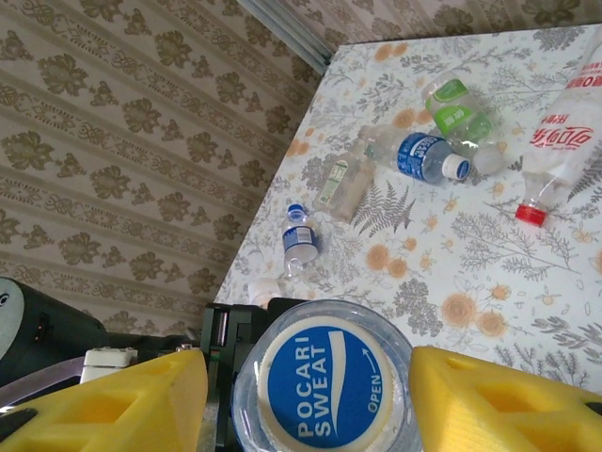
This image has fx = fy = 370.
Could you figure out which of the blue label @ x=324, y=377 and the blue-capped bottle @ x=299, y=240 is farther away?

the blue-capped bottle

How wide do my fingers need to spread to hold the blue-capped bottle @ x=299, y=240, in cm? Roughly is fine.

roughly 6 cm

